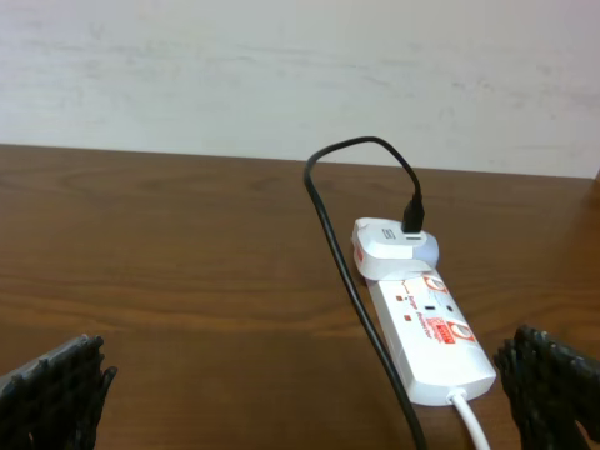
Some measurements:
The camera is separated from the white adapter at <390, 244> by 14 inches.
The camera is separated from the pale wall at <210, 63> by 21 inches.
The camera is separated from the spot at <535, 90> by 24 inches.
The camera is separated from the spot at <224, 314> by 13 inches.
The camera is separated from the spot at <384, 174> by 24 inches.
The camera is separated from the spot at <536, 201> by 22 inches.
